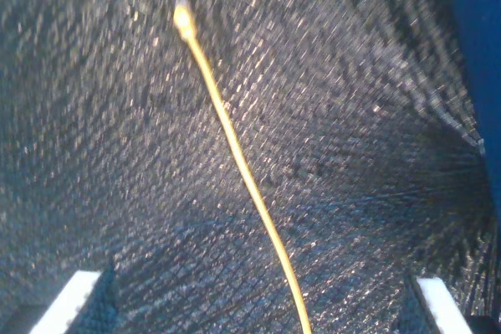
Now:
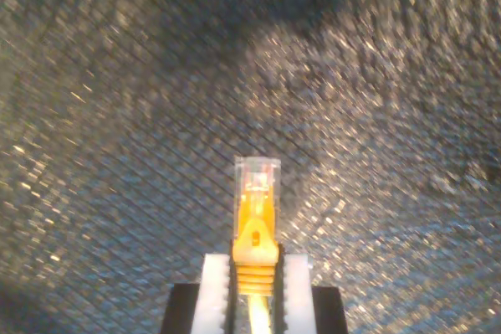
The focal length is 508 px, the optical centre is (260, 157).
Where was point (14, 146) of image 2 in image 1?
out of view
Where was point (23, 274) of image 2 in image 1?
out of view
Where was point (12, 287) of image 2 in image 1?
out of view
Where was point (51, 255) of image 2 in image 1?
out of view
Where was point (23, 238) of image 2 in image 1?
out of view
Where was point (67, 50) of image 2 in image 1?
out of view
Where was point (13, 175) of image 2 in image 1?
out of view
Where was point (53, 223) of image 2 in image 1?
out of view
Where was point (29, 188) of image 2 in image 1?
out of view
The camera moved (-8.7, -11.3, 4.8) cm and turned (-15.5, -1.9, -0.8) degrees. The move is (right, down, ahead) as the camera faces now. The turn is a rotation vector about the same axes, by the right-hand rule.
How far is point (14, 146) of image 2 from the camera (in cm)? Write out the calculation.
Same point in image 1: out of view, so can't triangulate
Estimated depth: about 35.7 cm
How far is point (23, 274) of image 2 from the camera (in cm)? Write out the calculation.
Same point in image 1: out of view, so can't triangulate
Estimated depth: about 36.5 cm
